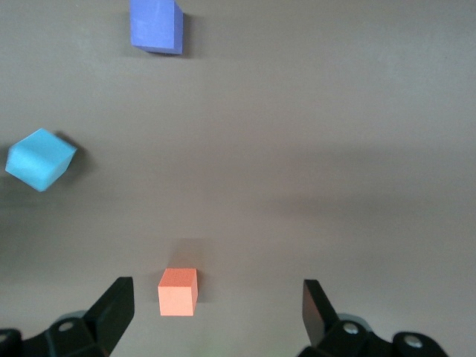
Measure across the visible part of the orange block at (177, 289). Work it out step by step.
Physical span ≈ 8.5 cm
Edges: (177, 268), (177, 315)
Span in the image = 315 - 268 = 47 px
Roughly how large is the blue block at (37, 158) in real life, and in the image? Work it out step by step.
Physical span ≈ 8.5 cm
Edges: (24, 181), (53, 134)
Span in the image = √((53 - 24)² + (181 - 134)²) = 55 px
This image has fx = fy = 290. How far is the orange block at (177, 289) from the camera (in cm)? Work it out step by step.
Distance = focal length × physical span / span in the image = 290 × 8.5 / 47 = 52.4 cm
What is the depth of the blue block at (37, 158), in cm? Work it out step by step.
Distance = focal length × physical span / span in the image = 290 × 8.5 / 55 = 44.8 cm
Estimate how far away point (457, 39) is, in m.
0.448
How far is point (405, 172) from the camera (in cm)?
50.9
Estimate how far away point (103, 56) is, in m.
0.453
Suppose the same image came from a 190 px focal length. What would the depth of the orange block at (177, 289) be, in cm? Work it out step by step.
Distance = focal length × physical span / span in the image = 190 × 8.5 / 47 = 34.4 cm
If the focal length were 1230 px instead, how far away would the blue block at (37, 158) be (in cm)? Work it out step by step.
Distance = focal length × physical span / span in the image = 1230 × 8.5 / 55 = 190.1 cm
